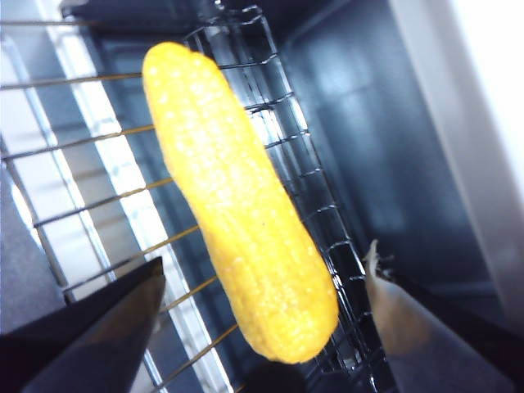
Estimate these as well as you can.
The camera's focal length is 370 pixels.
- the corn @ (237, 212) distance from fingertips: 2 centimetres
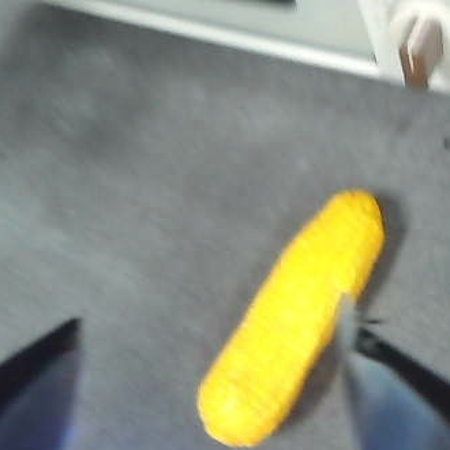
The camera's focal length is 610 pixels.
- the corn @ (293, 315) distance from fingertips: 16 centimetres
